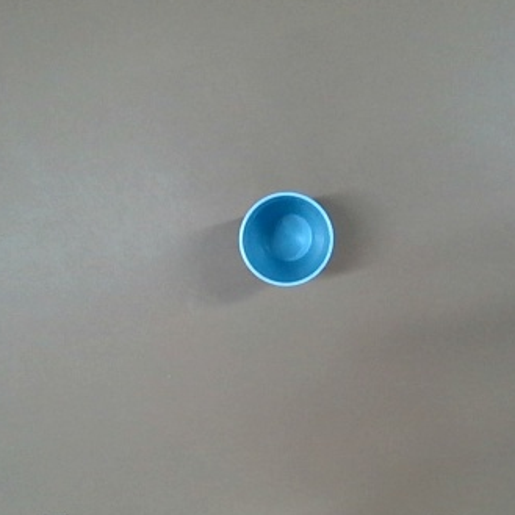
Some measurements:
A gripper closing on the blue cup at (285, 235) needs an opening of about 3.4 in.
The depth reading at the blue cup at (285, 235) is 23.7 in.
